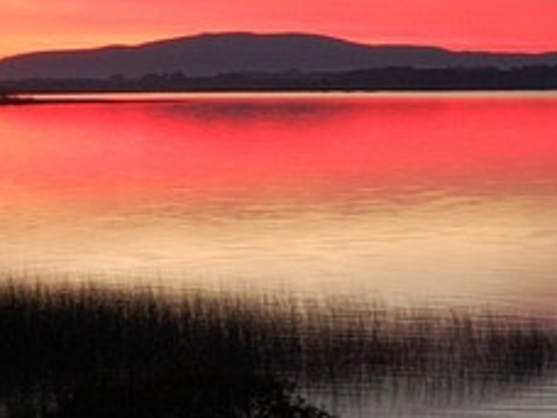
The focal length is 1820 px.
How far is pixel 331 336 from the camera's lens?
3972 centimetres

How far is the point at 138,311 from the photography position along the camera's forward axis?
39638 mm

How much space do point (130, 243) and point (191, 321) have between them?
25.7m

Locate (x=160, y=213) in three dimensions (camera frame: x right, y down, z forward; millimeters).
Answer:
(-5008, 214, 77257)

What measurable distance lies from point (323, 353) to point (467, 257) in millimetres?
22517

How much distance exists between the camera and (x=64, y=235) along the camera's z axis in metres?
67.0

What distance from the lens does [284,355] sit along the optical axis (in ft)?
125

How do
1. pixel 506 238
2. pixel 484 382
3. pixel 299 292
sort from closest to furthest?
pixel 484 382, pixel 299 292, pixel 506 238

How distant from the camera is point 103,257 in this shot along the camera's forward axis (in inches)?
2348

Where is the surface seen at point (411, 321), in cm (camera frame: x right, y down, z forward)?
(310, 263, 4345)

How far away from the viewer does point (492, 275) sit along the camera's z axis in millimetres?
55446

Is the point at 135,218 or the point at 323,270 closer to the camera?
the point at 323,270

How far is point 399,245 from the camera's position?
64.4m

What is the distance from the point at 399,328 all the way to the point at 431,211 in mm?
36287

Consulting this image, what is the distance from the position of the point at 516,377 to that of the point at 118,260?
914 inches

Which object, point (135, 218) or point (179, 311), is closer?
point (179, 311)

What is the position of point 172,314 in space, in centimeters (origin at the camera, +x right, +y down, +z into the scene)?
(-233, 231, 4013)

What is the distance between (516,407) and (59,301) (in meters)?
10.8

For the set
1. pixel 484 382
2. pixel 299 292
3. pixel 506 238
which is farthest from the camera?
pixel 506 238

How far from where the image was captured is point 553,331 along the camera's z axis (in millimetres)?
43303

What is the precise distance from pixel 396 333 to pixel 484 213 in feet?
118

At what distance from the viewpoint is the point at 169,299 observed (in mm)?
44929

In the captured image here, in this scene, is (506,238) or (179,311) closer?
(179,311)
